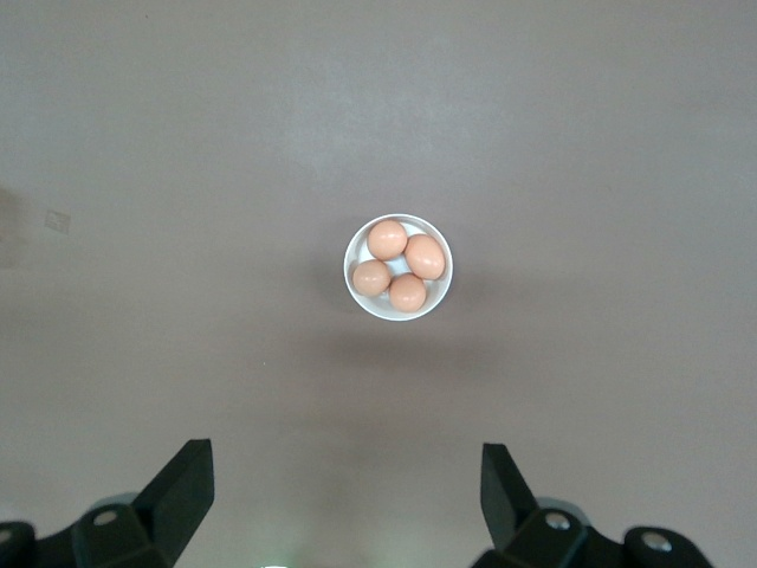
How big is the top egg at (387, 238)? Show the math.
Real span ≈ 4.2 cm
Endpoints: (387, 220), (387, 259)
Apparent span = 259 − 220 = 39 px
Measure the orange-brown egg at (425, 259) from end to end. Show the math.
Real span ≈ 4.9 cm
Endpoints: (425, 234), (425, 278)
Apparent span = 278 − 234 = 44 px
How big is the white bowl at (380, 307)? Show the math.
Real span ≈ 12.0 cm
Endpoints: (344, 267), (452, 267)
Apparent span = 452 − 344 = 108 px
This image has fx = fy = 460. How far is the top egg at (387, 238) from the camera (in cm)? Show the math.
Depth = focal length × real span / apparent span = 460 × 4.2 / 39 = 49.5 cm
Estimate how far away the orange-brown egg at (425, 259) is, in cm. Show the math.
Depth = focal length × real span / apparent span = 460 × 4.9 / 44 = 51.2 cm
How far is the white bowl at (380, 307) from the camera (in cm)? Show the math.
Depth = focal length × real span / apparent span = 460 × 12.0 / 108 = 51.1 cm
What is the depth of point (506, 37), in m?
0.49
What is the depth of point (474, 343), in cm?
56.9
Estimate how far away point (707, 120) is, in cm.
50.6
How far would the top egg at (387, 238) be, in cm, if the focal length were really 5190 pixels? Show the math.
Depth = focal length × real span / apparent span = 5190 × 4.2 / 39 = 558.9 cm
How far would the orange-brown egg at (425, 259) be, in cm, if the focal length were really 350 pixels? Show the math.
Depth = focal length × real span / apparent span = 350 × 4.9 / 44 = 39.0 cm
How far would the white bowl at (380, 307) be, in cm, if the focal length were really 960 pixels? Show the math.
Depth = focal length × real span / apparent span = 960 × 12.0 / 108 = 106.7 cm
